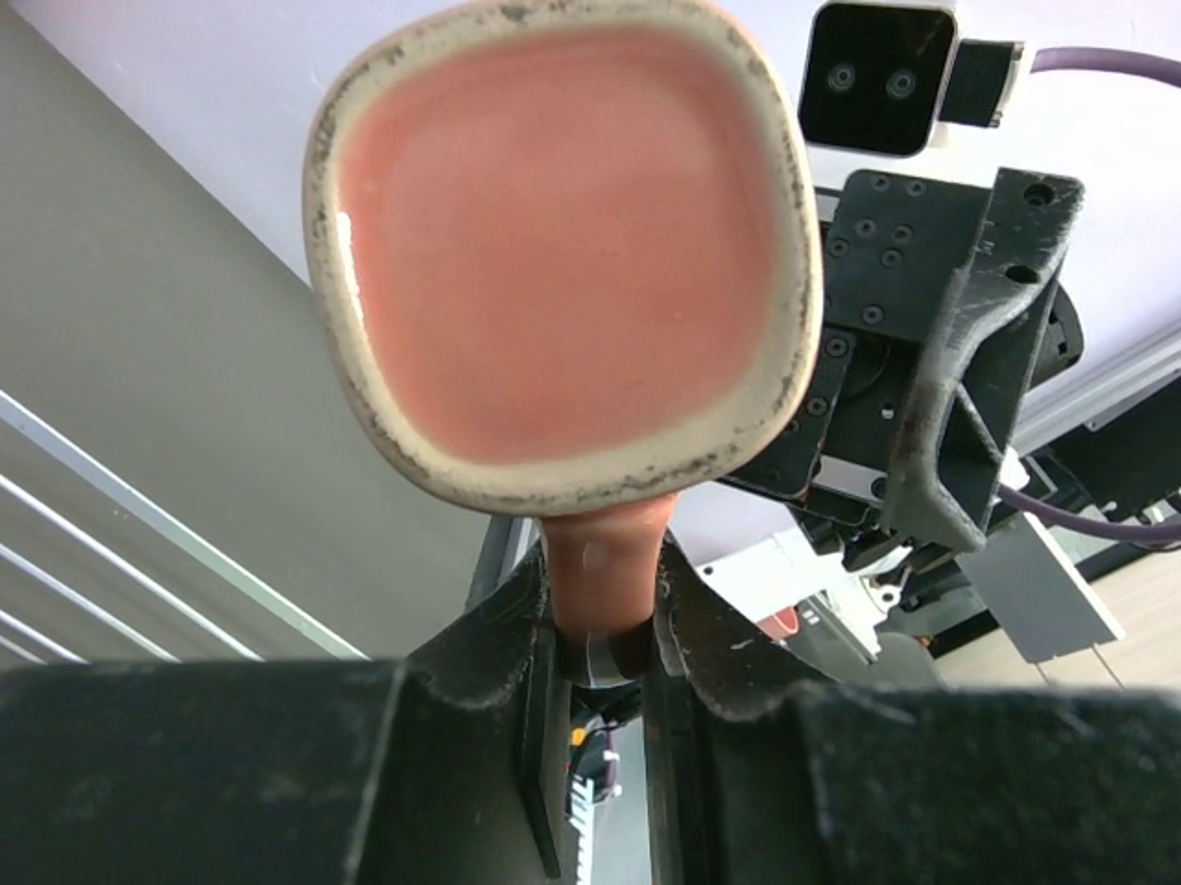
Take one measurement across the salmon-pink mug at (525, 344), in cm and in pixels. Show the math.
Real size ≈ 4.2 cm
Edges: (343, 376), (820, 294)
Size in pixels = √((820 - 343)² + (376 - 294)²) = 484 px
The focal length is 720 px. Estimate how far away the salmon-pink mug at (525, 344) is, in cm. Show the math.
Distance = focal length × real size / size in pixels = 720 × 4.2 / 484 = 6.2 cm
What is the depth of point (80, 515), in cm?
39.1
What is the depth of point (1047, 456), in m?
0.856
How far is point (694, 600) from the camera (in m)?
0.098
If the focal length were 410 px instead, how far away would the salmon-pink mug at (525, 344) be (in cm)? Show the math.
Distance = focal length × real size / size in pixels = 410 × 4.2 / 484 = 3.6 cm
